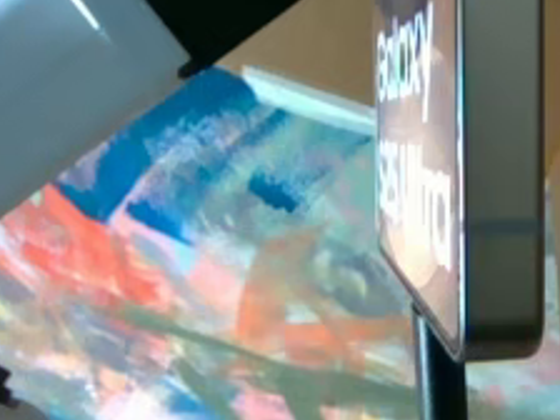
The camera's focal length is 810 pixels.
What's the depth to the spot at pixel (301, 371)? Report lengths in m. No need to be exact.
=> It's about 1.15 m away.
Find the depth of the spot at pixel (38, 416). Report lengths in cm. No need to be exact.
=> Somewhere near 37 cm.
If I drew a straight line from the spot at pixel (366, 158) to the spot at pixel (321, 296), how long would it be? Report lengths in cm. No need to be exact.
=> Around 23 cm, point to point.
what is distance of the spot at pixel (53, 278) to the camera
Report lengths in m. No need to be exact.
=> It's about 1.14 m away.
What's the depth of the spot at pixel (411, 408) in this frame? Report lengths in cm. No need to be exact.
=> Approximately 115 cm.
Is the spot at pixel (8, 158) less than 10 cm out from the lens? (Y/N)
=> N
